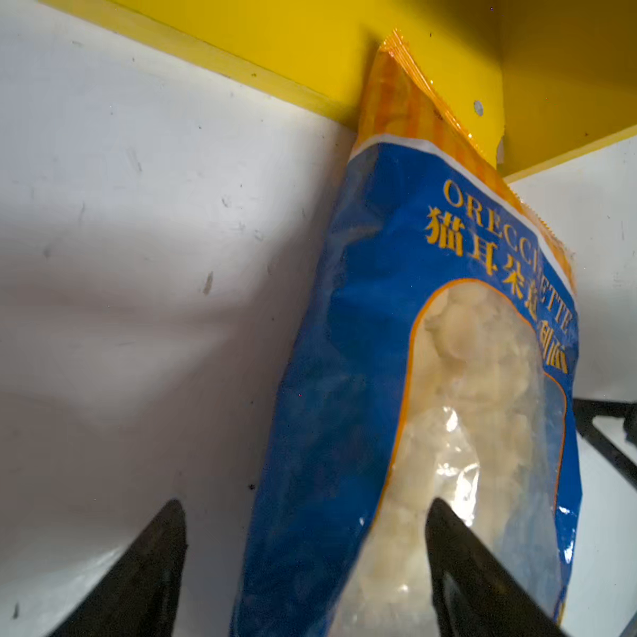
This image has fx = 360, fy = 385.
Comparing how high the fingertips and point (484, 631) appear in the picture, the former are higher.
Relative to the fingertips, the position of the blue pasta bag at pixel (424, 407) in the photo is higher.
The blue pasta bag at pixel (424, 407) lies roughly 2.0 inches from the fingertips.
